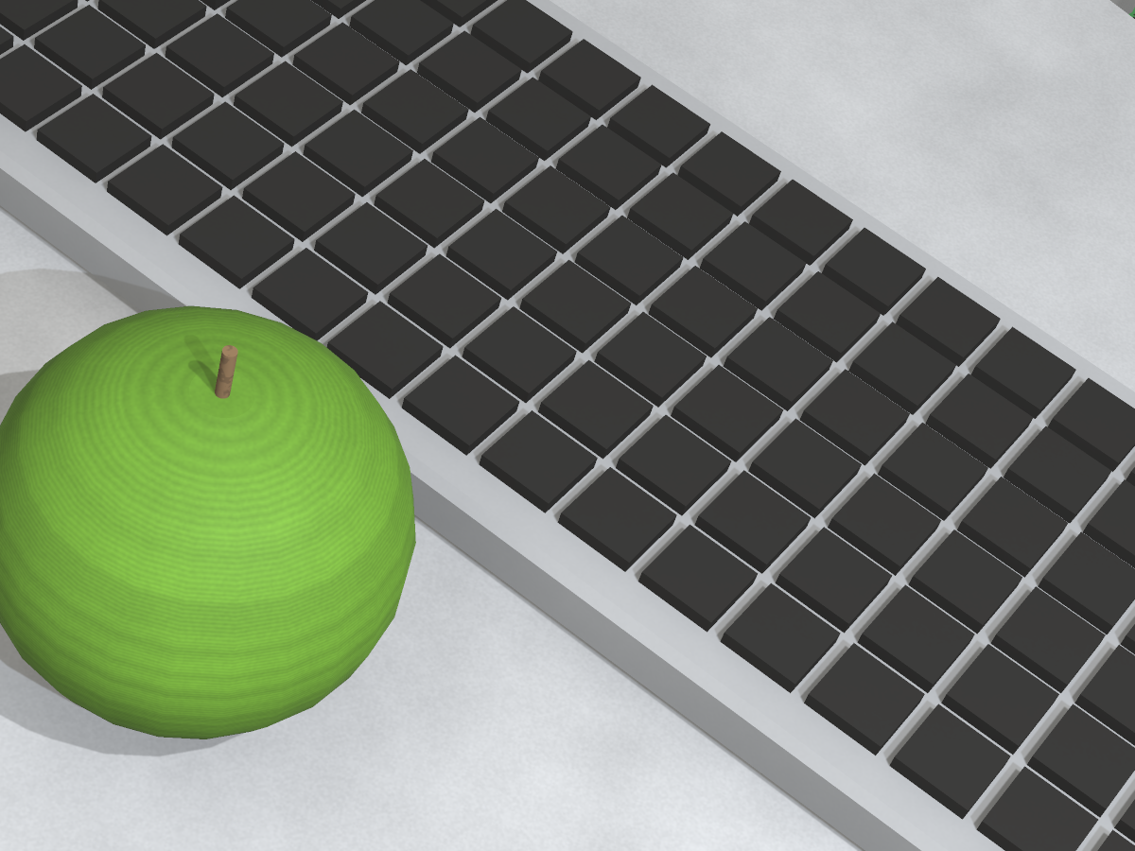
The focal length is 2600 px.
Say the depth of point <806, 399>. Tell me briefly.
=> Around 52.1cm.
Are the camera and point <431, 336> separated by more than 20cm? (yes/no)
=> yes
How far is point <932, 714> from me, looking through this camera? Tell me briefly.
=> Approximately 47.3cm.
